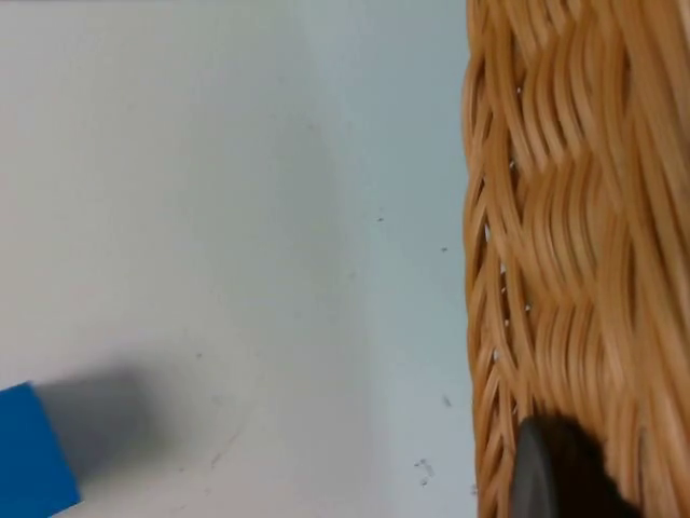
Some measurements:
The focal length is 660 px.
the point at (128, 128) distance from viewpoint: 13.6 in
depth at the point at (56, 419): 11.6 in
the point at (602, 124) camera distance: 3.9 in
